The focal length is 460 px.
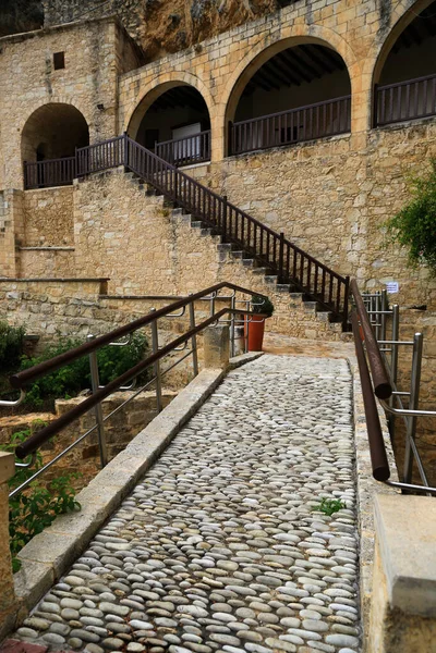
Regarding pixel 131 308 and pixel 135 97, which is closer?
pixel 131 308

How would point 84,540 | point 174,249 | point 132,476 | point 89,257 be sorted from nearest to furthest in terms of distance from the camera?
point 84,540 → point 132,476 → point 174,249 → point 89,257

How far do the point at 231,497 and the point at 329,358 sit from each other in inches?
191

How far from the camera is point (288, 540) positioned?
8.41ft

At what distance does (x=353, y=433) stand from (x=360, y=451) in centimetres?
60

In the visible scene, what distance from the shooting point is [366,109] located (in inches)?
436

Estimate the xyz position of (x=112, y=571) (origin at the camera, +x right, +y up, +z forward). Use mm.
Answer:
(-515, -1204, 2268)

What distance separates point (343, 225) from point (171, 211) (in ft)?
14.7

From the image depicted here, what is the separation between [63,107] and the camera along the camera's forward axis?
707 inches

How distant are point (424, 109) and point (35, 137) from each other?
1495 centimetres

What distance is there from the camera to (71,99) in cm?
1691

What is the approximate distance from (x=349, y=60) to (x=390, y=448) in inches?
431

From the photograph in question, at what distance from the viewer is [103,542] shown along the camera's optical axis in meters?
2.53

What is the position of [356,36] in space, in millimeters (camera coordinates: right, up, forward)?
(3343, 6988, 11141)

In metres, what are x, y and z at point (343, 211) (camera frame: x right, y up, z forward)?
(3.09, 2.83, 11.38)

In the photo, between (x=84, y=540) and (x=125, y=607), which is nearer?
(x=125, y=607)

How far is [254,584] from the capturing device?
7.22 ft

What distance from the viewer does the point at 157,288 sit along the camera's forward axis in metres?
13.1

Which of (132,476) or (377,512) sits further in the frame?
(132,476)

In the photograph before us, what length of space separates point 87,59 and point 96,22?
1.20 metres

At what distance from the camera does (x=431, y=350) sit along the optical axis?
25.1 feet

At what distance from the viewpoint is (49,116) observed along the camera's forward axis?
18562mm

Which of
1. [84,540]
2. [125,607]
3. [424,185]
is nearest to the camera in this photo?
[125,607]
